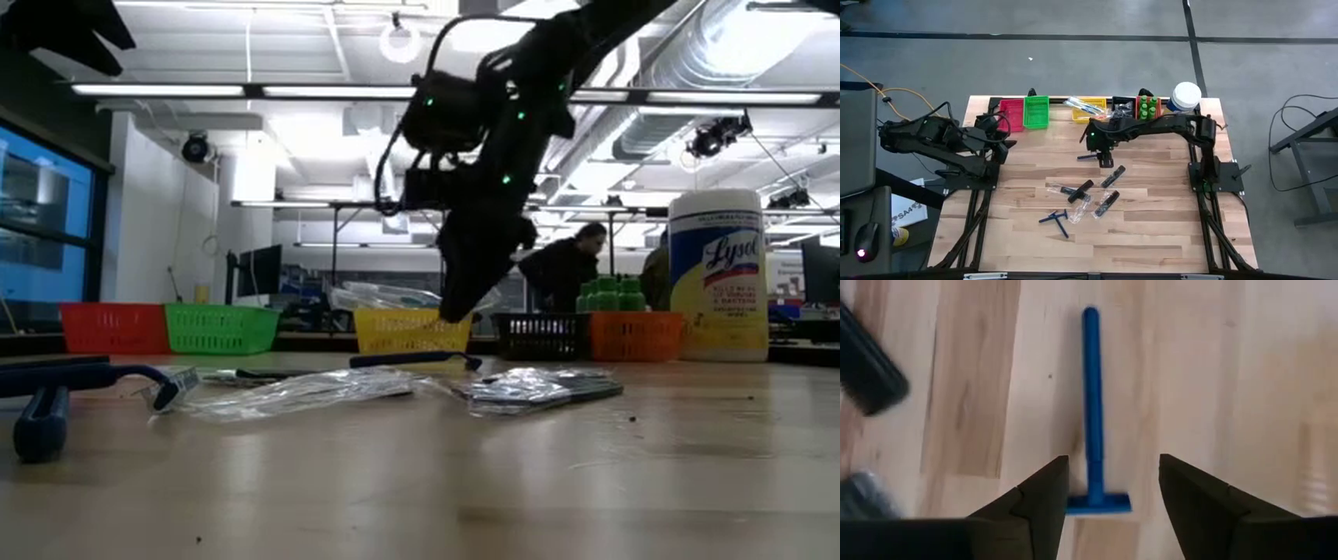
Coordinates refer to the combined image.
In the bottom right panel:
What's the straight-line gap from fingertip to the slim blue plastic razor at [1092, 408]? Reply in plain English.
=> Straight-line range from the fingertips to the slim blue plastic razor at [1092, 408]: 37 mm.
